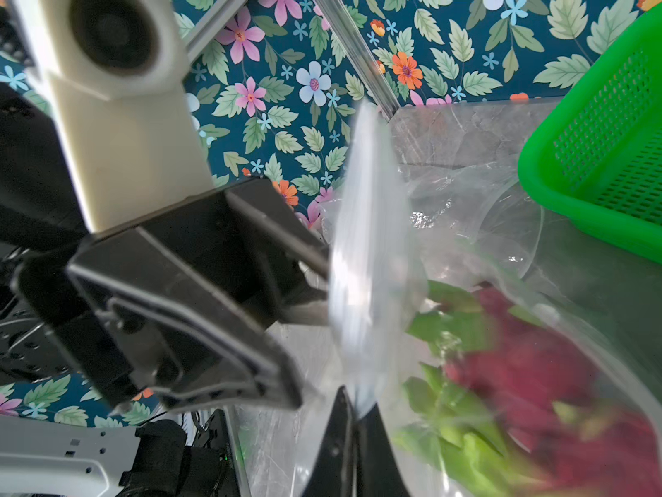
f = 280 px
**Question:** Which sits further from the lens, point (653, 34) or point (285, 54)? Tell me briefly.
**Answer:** Point (285, 54) is deeper.

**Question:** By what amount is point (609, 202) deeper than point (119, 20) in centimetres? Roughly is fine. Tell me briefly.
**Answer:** Just about 20 centimetres.

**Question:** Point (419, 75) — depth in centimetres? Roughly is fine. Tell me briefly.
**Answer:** Close to 59 centimetres.

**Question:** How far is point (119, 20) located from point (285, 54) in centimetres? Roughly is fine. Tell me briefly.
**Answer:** It's about 61 centimetres.

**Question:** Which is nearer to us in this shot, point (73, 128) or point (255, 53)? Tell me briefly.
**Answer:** Looks like point (73, 128).

